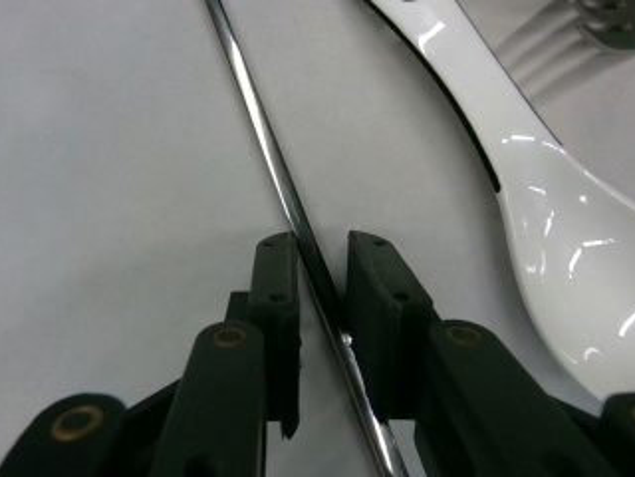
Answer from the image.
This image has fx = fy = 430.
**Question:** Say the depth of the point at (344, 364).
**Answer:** 112 millimetres

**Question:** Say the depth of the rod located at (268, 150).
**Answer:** 108 millimetres

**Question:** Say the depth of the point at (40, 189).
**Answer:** 101 millimetres

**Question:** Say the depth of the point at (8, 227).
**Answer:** 100 millimetres

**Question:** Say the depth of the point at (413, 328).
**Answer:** 71 millimetres

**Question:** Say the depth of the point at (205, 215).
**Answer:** 107 millimetres

